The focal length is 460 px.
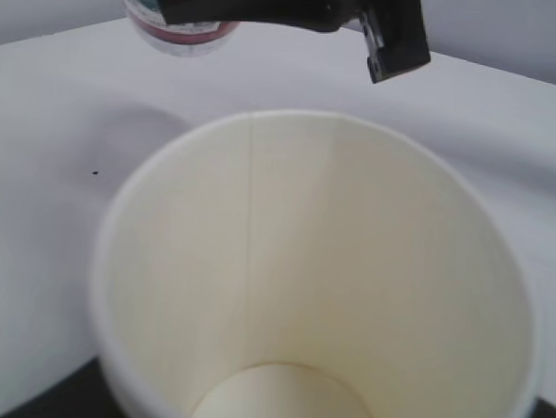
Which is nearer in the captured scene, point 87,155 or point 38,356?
point 38,356

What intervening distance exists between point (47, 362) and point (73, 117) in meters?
0.197

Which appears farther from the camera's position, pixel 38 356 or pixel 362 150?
pixel 38 356

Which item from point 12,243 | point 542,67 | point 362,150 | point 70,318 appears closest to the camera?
point 362,150

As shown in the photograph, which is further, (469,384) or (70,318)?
(70,318)

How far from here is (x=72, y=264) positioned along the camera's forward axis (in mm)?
204

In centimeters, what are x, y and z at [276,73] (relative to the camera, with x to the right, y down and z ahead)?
(-0.2, -12.9, 43.7)

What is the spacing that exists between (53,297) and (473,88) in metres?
0.420

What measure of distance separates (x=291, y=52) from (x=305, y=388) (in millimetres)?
413

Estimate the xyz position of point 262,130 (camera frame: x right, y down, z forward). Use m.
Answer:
(-0.003, -0.018, 0.104)

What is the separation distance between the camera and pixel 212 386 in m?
0.146

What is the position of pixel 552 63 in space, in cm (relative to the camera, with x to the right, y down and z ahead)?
(29.0, -15.4, 48.2)

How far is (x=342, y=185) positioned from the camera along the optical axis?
0.377 ft

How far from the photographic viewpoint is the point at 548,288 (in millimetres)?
227

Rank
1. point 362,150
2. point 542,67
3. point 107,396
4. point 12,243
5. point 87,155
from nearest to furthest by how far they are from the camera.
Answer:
point 107,396
point 362,150
point 12,243
point 87,155
point 542,67

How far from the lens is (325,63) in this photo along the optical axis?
1.556 feet

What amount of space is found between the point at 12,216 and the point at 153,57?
248 millimetres

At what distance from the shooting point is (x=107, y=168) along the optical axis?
27.0cm

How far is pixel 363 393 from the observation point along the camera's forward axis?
0.482 feet

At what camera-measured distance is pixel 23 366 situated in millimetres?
163

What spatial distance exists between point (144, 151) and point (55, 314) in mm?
133

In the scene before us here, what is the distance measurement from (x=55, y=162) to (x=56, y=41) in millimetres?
214

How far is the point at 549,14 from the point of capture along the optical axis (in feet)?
1.521
